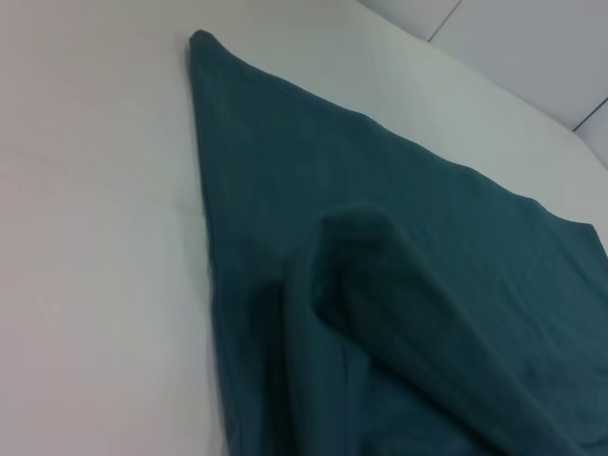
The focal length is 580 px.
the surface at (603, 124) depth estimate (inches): 40.8
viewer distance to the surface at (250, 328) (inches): 11.2
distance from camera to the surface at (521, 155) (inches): 30.2
